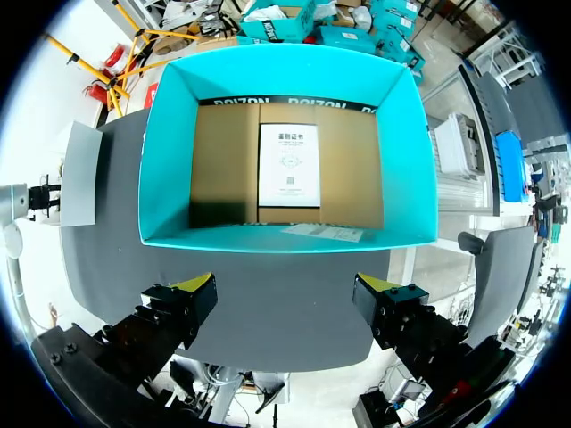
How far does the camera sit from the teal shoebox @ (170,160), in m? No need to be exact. 0.26 m
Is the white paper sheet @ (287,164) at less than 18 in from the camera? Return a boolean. True
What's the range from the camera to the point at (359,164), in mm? 346 mm
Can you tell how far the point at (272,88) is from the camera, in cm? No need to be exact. 30 cm
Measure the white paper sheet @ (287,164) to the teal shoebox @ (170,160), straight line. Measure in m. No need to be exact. 0.21 m
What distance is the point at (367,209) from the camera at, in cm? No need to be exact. 35 cm
